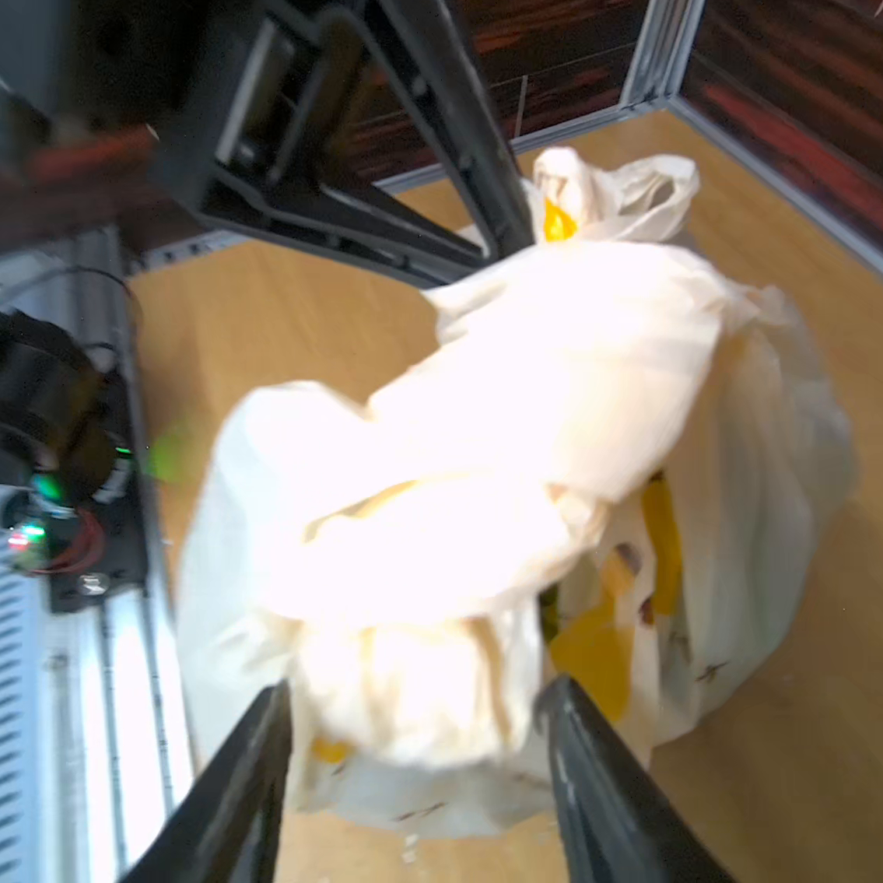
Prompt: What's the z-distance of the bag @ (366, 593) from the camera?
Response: The bag @ (366, 593) has a depth from the camera of 90 millimeters.

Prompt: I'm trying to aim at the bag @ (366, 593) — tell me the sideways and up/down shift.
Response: For the TCP to aim directly at the bag @ (366, 593), the required in-plane correction is 12 millimeters to the left and 22 millimeters up.

